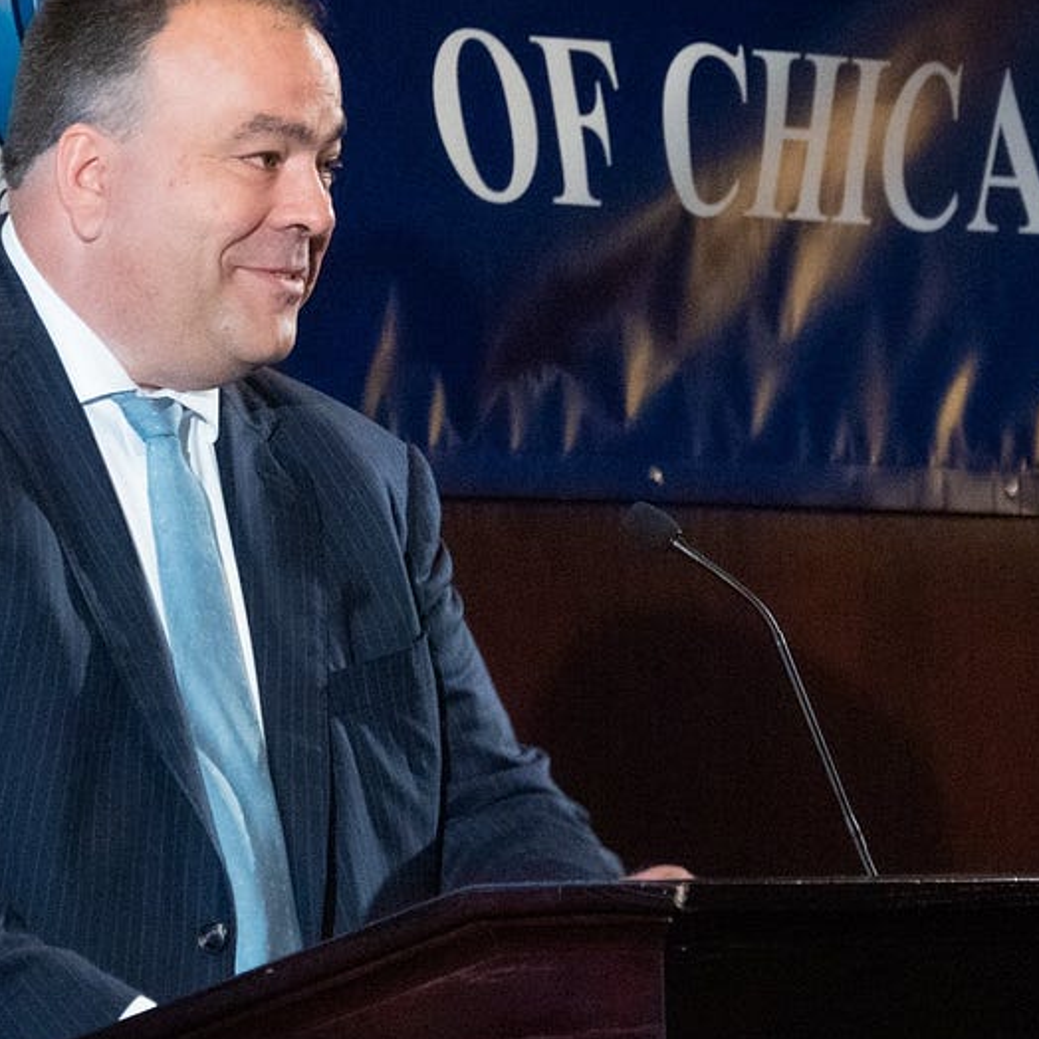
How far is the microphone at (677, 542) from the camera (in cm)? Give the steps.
Edge pixels: (631, 504), (879, 873)
True size across the view ≈ 39.2 cm
Size in the image = sqrt((879 - 631)^2 + (873 - 504)^2) = 445 px
Focal length ≈ 5720 px
Depth = focal length * true size / size in the image = 5720 * 39.2 / 445 = 503.9 cm
